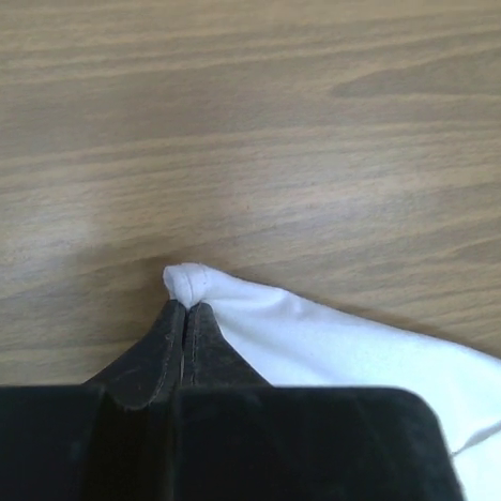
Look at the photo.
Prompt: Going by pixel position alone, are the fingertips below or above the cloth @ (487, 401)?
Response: Above.

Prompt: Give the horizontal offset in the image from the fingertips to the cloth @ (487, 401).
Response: Right by 3 cm.

